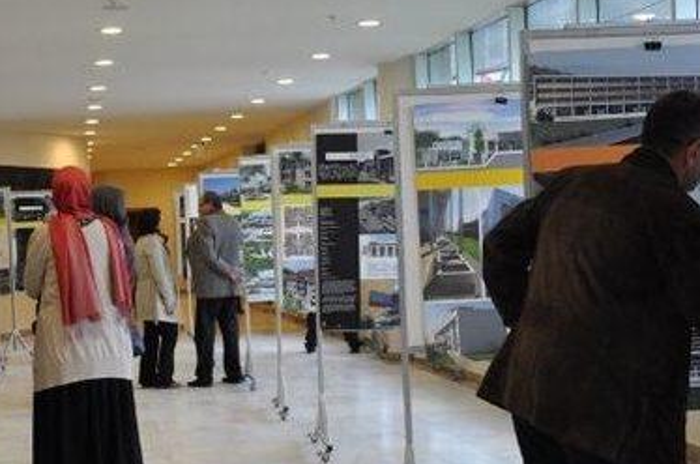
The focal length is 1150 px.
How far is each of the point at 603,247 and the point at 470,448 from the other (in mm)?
4587

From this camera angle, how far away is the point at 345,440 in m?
7.28

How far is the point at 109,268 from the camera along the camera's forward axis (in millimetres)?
5298

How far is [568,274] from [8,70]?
10231 mm

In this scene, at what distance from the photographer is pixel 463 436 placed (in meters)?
7.25

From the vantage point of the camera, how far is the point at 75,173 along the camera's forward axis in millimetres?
5278

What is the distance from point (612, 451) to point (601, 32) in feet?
6.35

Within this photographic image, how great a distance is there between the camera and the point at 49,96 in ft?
47.6

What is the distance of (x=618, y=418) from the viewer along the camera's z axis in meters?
2.47

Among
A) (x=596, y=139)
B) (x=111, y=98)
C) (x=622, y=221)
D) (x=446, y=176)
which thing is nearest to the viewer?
(x=622, y=221)

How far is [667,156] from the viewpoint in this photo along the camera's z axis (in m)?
2.57

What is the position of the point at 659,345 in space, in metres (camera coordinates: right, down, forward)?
(0.65, 0.24, 2.49)

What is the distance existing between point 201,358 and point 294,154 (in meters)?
2.47

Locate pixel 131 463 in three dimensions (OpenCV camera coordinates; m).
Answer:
(-1.03, 1.09, 5.38)

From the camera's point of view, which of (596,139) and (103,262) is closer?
(596,139)

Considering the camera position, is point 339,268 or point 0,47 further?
point 0,47

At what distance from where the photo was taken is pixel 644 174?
2.50 metres

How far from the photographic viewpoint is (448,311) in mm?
5153

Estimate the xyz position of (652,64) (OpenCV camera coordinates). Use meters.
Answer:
(1.03, -0.58, 4.06)

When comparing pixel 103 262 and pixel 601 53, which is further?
pixel 103 262

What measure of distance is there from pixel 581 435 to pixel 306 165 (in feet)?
20.4

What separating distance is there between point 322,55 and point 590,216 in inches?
378

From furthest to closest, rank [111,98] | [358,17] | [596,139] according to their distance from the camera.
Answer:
[111,98], [358,17], [596,139]
